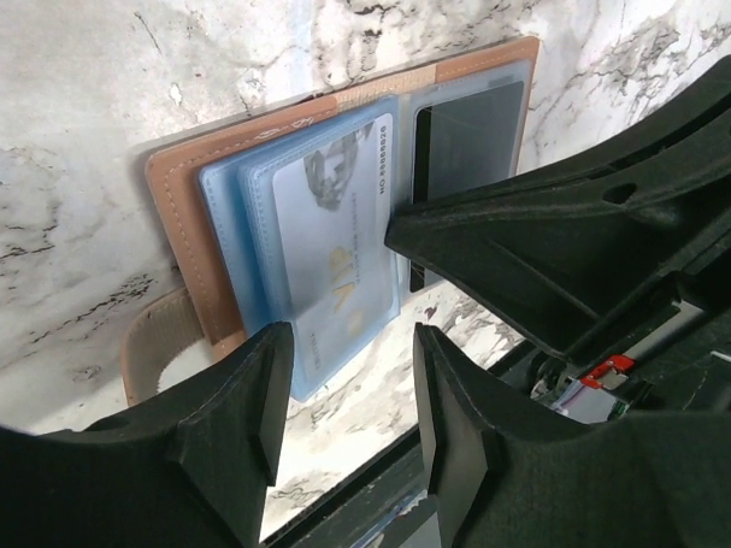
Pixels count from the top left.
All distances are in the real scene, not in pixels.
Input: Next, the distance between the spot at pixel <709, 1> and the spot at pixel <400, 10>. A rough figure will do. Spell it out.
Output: Twenty-nine centimetres
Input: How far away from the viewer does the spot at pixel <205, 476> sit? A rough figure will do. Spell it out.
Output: Eight centimetres
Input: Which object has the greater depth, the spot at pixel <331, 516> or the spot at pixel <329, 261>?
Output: The spot at pixel <331, 516>
